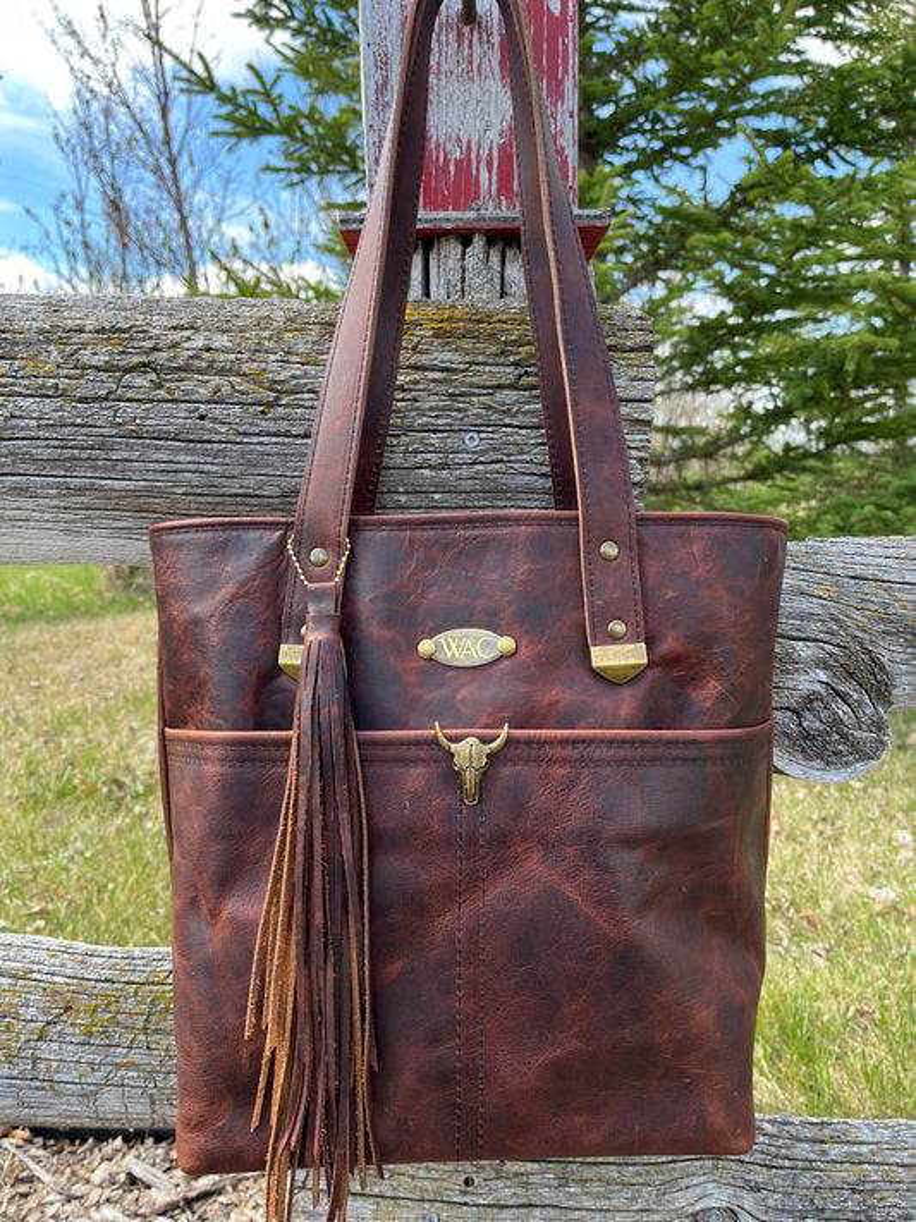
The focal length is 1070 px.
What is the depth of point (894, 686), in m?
0.784
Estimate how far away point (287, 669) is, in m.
0.615
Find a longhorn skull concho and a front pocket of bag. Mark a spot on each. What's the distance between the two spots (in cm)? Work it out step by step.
Longhorn skull concho: pixel (471, 760), depth ≈ 60.5 cm
Front pocket of bag: pixel (500, 942), depth ≈ 61.0 cm
Offset in the image plane ≈ 10.7 cm
Depth offset = 61.0 − 60.5 = 0.5 cm
Straight-line distance = √(offset in the image plane² + depth offset²) = √(10.7² + 0.5²) = 10.7 cm
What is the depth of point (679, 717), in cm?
62.6
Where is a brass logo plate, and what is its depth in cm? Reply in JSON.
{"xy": [466, 647], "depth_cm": 61.4}
